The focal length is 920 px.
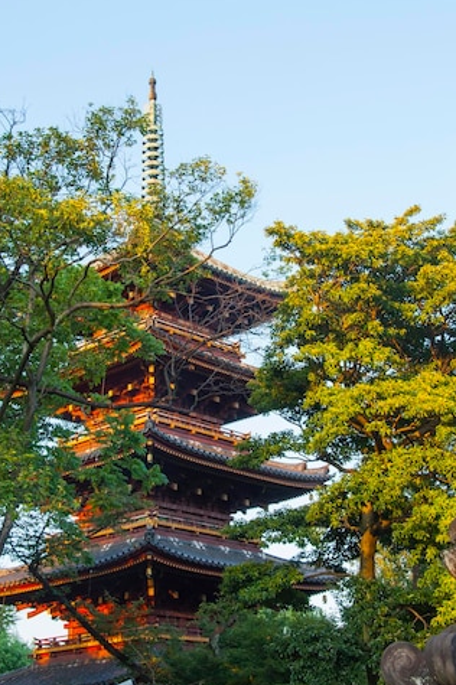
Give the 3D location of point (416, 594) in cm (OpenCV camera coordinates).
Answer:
(295, 395, 1456)

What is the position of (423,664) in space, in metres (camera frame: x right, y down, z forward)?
(1.60, 2.64, 7.64)

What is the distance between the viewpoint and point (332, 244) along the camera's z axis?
17.2m

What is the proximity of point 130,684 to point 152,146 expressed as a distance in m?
33.7

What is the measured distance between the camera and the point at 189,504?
26402 mm

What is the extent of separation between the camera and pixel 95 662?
75.4 ft

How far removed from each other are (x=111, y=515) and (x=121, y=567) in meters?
4.28

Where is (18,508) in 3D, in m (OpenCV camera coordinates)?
(-3.10, 2.45, 13.63)

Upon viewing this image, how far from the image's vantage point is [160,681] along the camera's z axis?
18764 mm

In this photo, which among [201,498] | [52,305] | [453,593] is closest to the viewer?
[453,593]

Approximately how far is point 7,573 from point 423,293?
1595 centimetres

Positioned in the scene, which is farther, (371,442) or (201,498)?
(201,498)

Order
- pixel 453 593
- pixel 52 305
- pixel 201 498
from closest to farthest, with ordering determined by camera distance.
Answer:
pixel 453 593 → pixel 52 305 → pixel 201 498

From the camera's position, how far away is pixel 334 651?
47.3 feet

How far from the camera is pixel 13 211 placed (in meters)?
13.2

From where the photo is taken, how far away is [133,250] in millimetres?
14906

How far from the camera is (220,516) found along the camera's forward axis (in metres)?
27.0

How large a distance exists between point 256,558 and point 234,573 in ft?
32.2

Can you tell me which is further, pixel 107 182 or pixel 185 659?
pixel 185 659

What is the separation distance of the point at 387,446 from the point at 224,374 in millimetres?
11796

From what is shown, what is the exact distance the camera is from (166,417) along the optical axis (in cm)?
2564

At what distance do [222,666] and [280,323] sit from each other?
651 centimetres

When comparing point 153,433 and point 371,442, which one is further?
point 153,433
